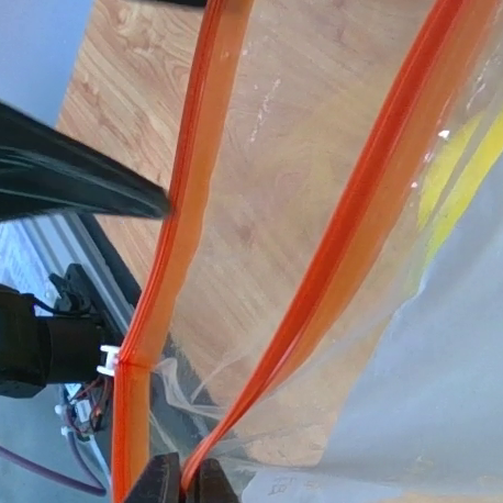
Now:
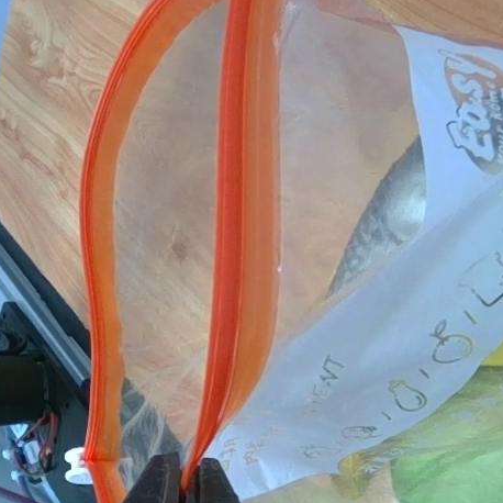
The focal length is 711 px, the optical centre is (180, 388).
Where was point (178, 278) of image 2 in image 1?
[241, 263]
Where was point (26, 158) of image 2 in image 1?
[105, 125]
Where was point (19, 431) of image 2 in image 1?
[73, 389]
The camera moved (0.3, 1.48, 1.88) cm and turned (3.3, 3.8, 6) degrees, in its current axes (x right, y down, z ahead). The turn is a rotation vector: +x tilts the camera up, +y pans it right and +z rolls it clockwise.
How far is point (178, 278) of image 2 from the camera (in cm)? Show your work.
Same point in image 1: (241, 263)
Lens distortion: small
With the camera's turn undone = (241, 263) rotated by (-3.3, -3.8, -6) degrees = (182, 302)
Shift in y = 302 - 278 = 24 px
Pixels from centre = 302 - 388 = -86 px
Depth = (focal length · move down - pixels from centre · move ahead) / shift = (711 · 1.48 - (-86) · 1.88) / 24 = (1052.28 - (-161.68)) / 24 = 1213.96 / 24 = 50.6 cm
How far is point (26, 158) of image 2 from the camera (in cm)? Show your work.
Same point in image 1: (105, 125)
Lens distortion: small
With the camera's turn undone = (105, 125) rotated by (-3.3, -3.8, -6) degrees = (34, 180)
Shift in y = 180 - 158 = 22 px
Pixels from centre = 180 - 388 = -208 px
Depth = (focal length · move down - pixels from centre · move ahead) / shift = (711 · 1.48 - (-208) · 1.88) / 22 = (1052.28 - (-391.04)) / 22 = 1443.32 / 22 = 65.6 cm
